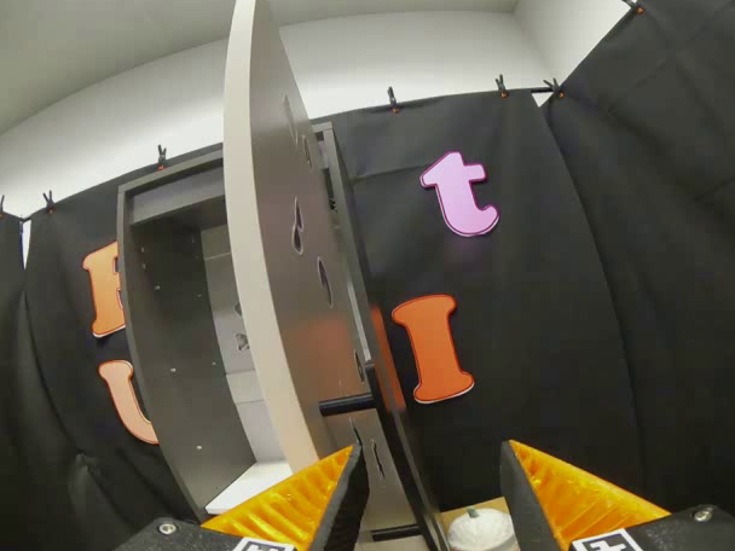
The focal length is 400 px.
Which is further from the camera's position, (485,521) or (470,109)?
(470,109)

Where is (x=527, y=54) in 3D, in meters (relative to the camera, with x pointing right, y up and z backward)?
(0.666, 1.120, -1.350)

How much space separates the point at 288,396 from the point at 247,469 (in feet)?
2.265

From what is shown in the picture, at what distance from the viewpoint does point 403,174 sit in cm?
100.8

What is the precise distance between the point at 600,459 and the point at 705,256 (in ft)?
2.214

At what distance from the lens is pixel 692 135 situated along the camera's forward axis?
0.619 metres

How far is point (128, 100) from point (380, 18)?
4.025 ft

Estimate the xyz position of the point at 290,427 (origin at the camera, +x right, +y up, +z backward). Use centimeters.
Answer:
(-3.4, -7.2, -15.2)

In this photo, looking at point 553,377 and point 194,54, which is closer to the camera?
point 553,377

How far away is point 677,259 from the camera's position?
2.370 feet

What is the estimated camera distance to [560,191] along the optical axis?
3.156 feet

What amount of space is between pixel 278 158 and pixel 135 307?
1.477ft

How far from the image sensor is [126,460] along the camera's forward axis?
0.831m

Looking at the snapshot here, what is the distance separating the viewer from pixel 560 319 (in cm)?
90.0

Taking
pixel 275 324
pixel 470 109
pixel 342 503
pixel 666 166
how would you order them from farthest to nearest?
1. pixel 470 109
2. pixel 666 166
3. pixel 275 324
4. pixel 342 503

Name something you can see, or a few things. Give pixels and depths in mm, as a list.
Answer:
- open cabinet door (279, 274): 184 mm

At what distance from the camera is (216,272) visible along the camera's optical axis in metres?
0.751

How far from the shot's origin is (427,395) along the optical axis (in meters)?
0.899
